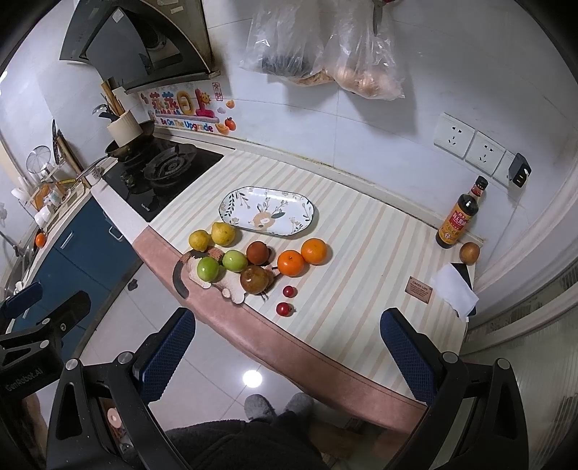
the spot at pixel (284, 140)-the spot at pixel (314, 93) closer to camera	The spot at pixel (314, 93).
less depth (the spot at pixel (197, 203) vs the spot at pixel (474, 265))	The spot at pixel (474, 265).
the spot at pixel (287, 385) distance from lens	1.035 m.
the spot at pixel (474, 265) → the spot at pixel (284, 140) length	0.742 m.
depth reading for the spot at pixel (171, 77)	0.576 m.
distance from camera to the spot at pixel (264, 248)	0.531 m.
